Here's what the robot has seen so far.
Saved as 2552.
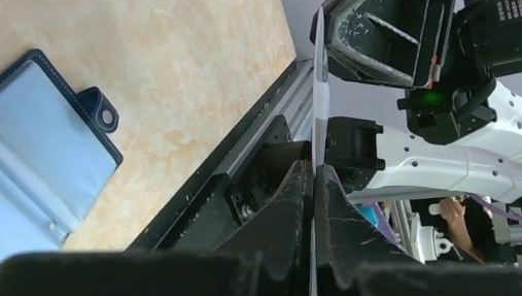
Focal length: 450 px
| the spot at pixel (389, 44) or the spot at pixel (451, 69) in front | spot at pixel (389, 44) |
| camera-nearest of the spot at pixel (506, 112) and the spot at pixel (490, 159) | spot at pixel (506, 112) |
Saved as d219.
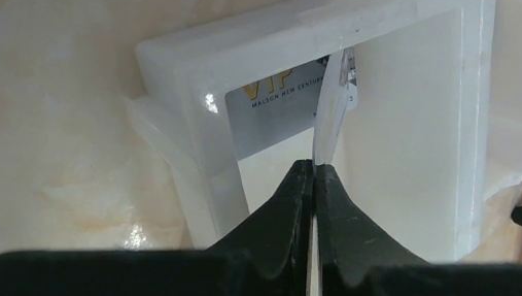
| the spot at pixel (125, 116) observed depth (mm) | 188 |
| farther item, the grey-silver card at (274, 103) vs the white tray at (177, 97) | grey-silver card |
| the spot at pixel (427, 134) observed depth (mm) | 195 |
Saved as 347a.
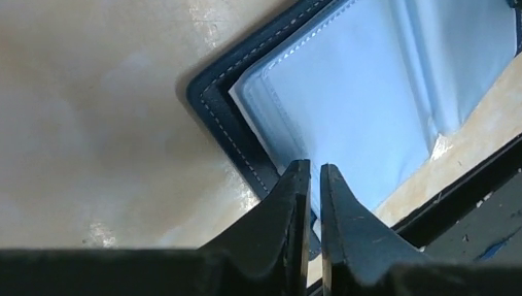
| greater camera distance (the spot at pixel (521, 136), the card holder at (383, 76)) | spot at pixel (521, 136) |
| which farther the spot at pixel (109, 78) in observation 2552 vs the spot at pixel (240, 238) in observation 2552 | spot at pixel (109, 78) in observation 2552 |
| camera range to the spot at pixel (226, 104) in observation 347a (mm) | 133 |
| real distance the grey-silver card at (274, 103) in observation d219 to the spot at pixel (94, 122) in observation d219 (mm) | 73 |
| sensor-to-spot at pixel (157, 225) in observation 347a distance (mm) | 145 |
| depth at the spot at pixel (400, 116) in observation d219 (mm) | 206 |
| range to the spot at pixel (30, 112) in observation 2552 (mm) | 291 |
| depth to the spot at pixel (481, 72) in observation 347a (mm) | 186 |
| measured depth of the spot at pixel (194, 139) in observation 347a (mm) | 137 |
